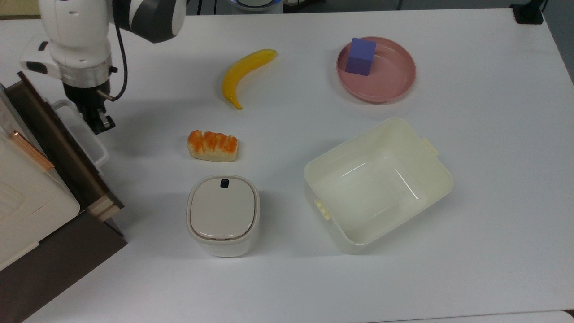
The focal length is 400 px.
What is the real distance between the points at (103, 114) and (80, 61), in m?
0.141
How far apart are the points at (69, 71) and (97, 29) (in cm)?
9.1
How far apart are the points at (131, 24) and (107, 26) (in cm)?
3.9
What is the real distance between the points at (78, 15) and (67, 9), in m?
0.014
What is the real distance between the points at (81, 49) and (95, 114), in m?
0.160
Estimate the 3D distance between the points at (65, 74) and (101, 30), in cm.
10.2
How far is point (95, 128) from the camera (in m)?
0.750
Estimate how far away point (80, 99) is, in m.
0.676
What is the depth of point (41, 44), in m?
0.627
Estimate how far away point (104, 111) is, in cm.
72.0
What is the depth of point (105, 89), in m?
0.687
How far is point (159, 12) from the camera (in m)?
0.601
